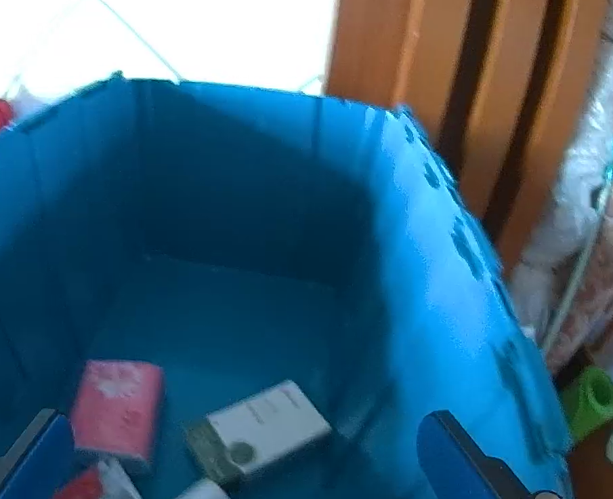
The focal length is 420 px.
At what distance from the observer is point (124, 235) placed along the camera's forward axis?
0.56m

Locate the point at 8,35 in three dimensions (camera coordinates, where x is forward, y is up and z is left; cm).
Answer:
(58.5, 44.3, 55.7)

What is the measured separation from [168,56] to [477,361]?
0.69m

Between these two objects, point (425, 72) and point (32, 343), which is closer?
point (32, 343)

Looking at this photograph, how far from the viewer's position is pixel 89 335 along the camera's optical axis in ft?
1.55

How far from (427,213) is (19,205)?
0.36 m

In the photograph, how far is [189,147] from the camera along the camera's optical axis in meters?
0.54

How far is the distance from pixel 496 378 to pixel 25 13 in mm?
890

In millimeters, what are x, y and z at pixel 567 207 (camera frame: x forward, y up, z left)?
(717, 94, -527)

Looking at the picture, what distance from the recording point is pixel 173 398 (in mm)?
433

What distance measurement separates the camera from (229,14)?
2.041 feet

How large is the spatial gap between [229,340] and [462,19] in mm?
530

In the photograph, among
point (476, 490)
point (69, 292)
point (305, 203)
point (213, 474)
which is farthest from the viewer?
point (305, 203)

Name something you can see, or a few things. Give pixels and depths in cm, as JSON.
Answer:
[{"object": "bright green cylindrical roll", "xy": [591, 399], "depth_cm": 77.2}]

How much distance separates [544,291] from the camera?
0.83 meters

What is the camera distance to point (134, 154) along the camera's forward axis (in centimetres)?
53.9

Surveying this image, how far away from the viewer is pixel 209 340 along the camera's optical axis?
512 millimetres

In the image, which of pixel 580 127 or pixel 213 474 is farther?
pixel 580 127
